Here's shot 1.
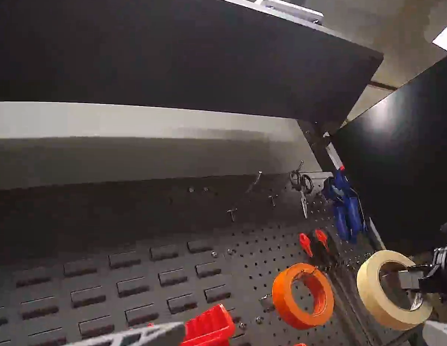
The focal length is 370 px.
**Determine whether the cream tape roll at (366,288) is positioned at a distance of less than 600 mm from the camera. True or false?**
true

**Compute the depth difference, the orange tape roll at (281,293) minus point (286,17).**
-146 mm

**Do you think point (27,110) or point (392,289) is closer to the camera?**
point (392,289)

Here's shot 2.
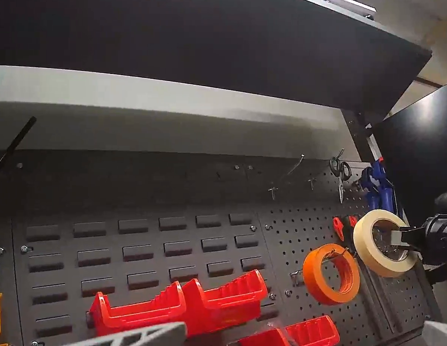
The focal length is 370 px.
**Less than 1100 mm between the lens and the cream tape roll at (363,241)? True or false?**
true

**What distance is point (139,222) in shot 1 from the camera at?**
701 mm

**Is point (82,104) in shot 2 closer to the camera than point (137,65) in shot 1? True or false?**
false

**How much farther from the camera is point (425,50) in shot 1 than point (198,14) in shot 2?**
462 mm

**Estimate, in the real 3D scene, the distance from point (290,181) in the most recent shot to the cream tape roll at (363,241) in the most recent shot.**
370 mm

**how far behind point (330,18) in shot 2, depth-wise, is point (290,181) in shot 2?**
116 mm

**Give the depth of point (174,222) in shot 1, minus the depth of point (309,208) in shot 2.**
-138 mm

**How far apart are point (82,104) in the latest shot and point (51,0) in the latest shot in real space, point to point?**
305 mm

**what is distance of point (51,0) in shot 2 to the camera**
632 mm

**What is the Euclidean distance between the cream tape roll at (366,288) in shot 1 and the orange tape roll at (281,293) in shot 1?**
197 mm

